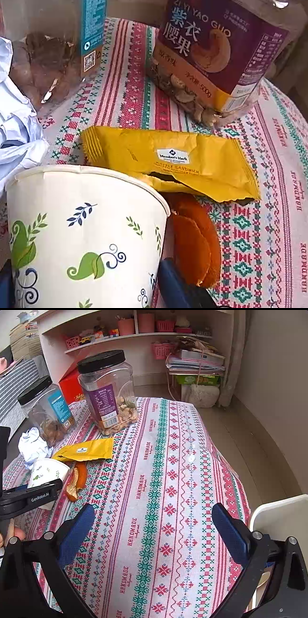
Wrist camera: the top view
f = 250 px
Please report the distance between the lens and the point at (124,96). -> approximately 21.6 cm
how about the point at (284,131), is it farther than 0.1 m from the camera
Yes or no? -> yes
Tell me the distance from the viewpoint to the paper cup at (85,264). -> approximately 8.2 cm
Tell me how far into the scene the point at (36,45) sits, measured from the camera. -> approximately 13.7 cm
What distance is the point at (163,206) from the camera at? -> approximately 12.2 cm
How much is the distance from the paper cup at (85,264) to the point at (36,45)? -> approximately 13.3 cm
